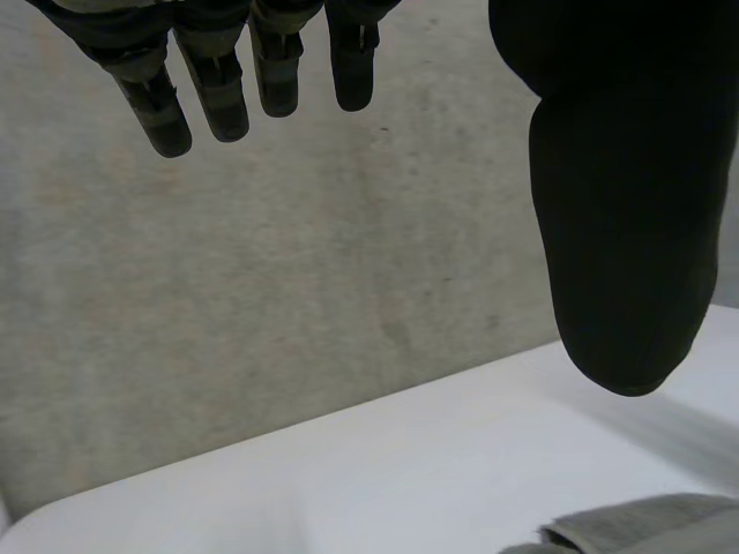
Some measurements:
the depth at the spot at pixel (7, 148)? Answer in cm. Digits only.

56.9

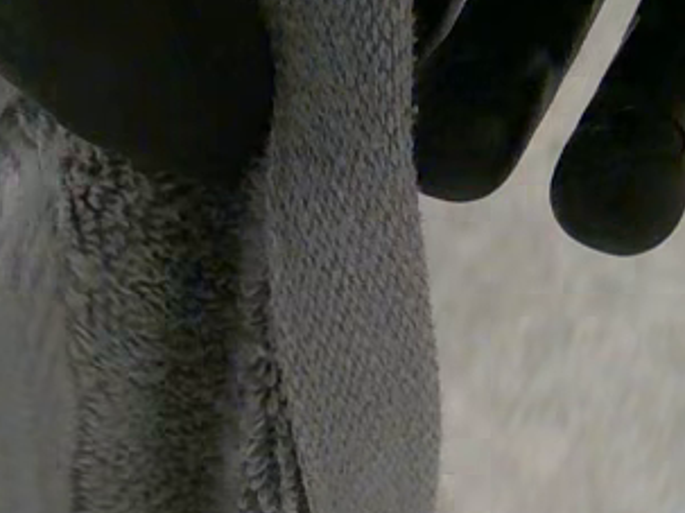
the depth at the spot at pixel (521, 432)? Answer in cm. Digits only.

68.5

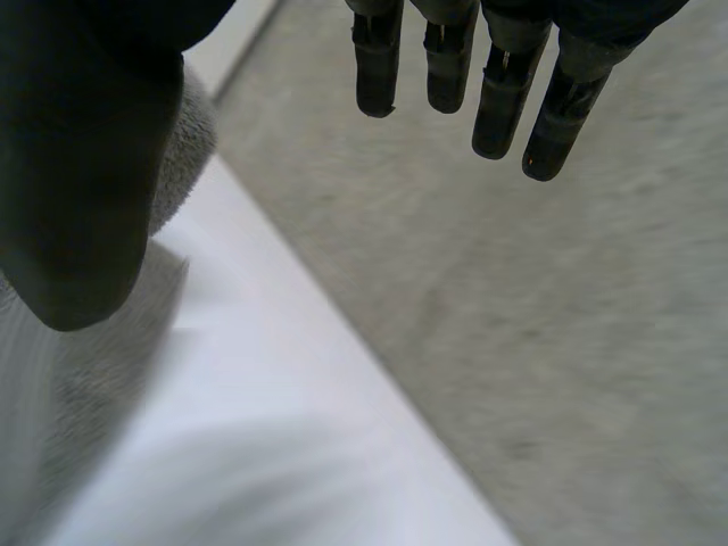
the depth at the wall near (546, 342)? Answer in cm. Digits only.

48.5

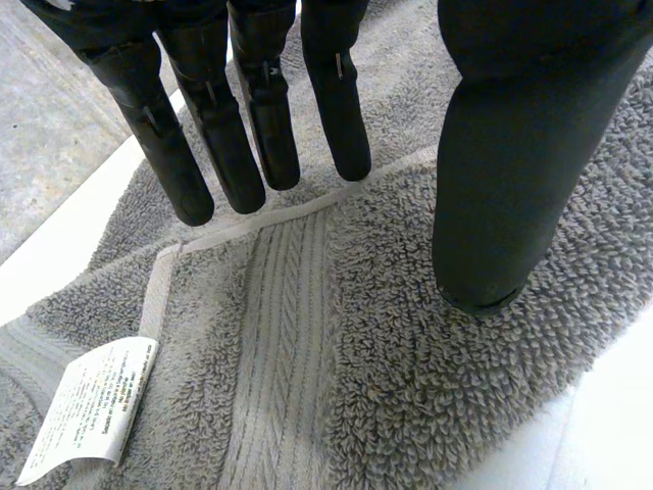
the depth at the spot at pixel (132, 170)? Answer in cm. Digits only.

45.2

